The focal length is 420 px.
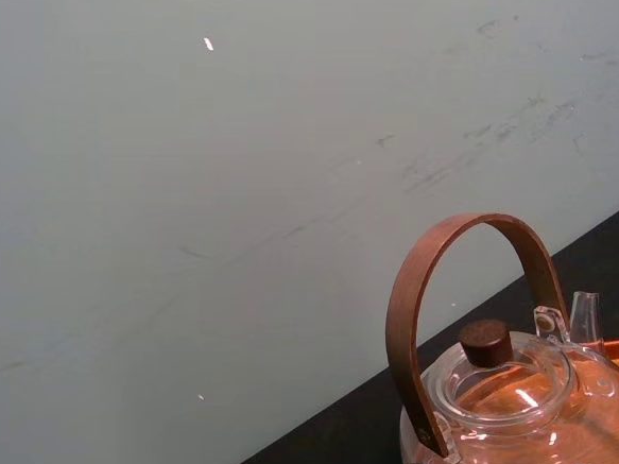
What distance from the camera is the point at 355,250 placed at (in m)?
0.416

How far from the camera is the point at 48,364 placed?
0.374 meters

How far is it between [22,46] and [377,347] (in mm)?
413

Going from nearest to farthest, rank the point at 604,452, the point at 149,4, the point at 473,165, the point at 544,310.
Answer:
1. the point at 604,452
2. the point at 544,310
3. the point at 149,4
4. the point at 473,165

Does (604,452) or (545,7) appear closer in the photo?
(604,452)

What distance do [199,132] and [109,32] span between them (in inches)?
4.05

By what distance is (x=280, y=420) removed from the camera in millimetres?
432

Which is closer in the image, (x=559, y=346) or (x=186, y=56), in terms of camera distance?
(x=559, y=346)

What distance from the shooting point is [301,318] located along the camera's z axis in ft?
1.364

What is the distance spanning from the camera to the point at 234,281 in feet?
1.299

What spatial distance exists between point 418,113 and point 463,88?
54mm

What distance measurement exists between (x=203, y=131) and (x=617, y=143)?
0.461 meters

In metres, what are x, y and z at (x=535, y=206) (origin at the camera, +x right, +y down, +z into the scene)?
(0.250, -0.028, 0.458)

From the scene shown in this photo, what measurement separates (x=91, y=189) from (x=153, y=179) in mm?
50

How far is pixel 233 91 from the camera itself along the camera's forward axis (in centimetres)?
36.8

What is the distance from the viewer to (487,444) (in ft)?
0.648

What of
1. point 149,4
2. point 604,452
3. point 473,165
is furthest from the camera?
point 473,165

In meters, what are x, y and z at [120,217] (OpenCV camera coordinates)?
(-0.163, -0.013, 0.367)

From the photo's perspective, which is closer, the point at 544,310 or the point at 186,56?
the point at 544,310

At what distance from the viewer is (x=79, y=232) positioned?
362mm

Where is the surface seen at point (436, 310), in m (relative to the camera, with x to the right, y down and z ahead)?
(0.135, 0.083, 0.441)

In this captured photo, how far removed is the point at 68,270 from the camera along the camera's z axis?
0.365 metres

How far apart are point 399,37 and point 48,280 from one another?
382 millimetres
